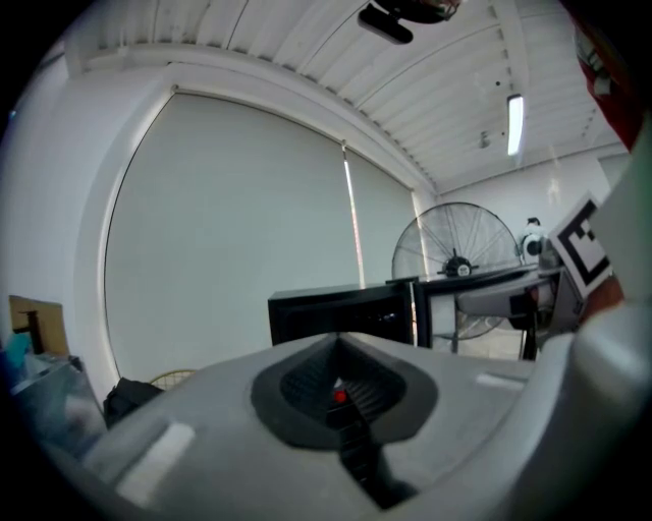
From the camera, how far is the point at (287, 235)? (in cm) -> about 106.2 cm
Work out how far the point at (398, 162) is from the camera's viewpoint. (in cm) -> about 210.6 cm
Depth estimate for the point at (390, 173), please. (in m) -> about 2.258 m
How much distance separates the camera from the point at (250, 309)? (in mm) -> about 834 mm
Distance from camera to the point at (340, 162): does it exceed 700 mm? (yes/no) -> yes
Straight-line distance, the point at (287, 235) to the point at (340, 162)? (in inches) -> about 44.0 in
